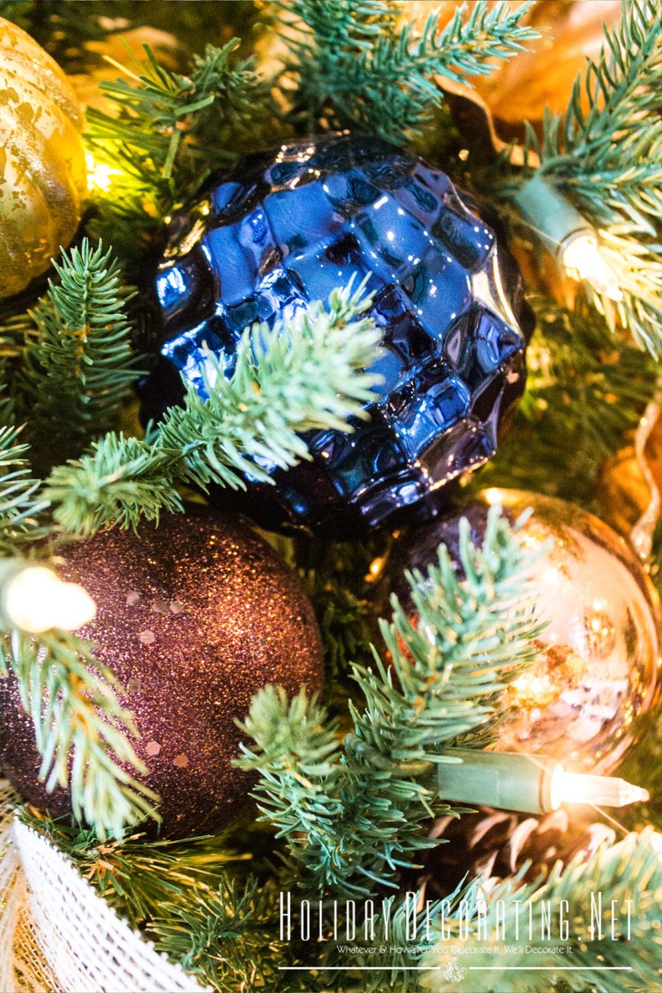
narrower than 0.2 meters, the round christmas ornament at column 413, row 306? yes
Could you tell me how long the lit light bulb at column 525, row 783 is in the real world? 0.039 meters.
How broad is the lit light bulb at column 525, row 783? 0.010 meters
